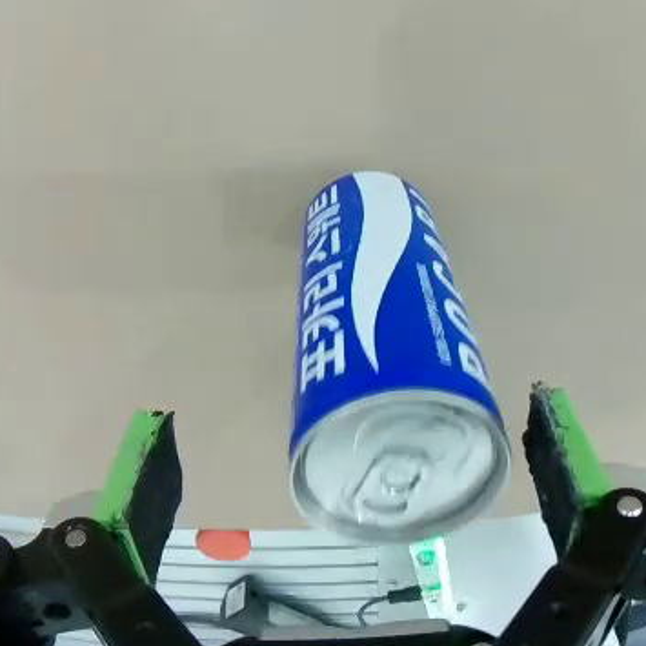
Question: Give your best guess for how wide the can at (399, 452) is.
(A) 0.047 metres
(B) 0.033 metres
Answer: A

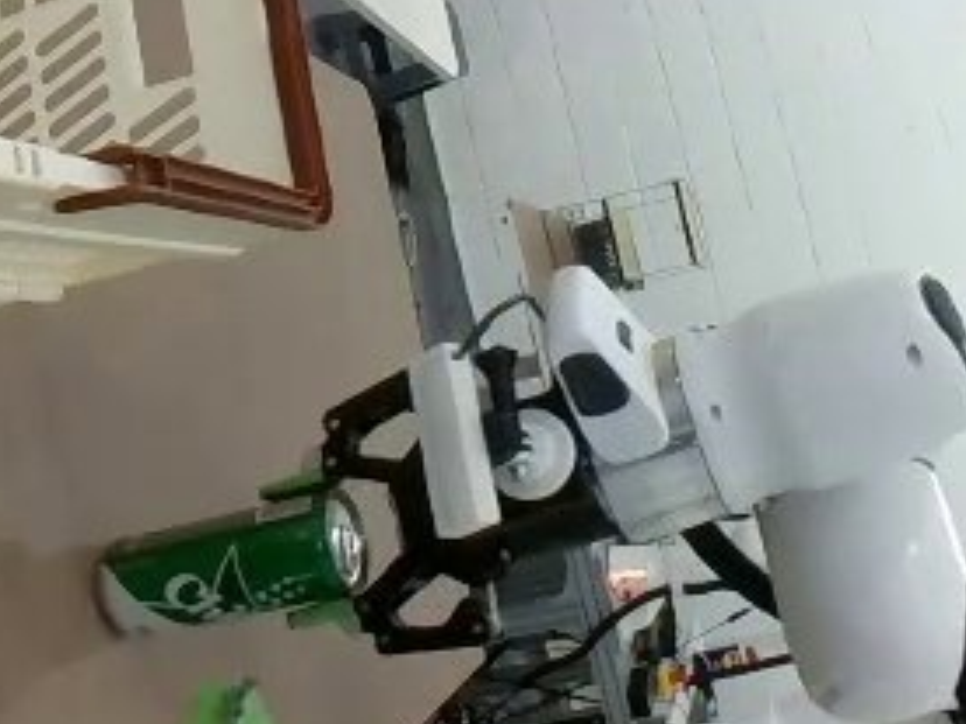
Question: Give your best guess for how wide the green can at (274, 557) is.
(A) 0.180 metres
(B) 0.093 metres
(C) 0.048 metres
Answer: C

